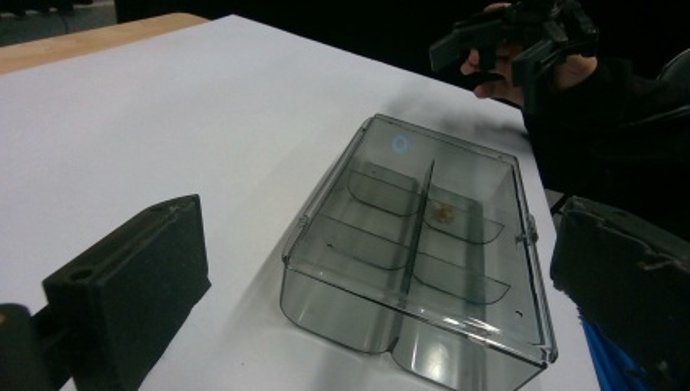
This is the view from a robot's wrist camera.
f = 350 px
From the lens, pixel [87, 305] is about 0.06m away.
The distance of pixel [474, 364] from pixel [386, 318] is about 0.05m.
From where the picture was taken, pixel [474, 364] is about 0.16m away.
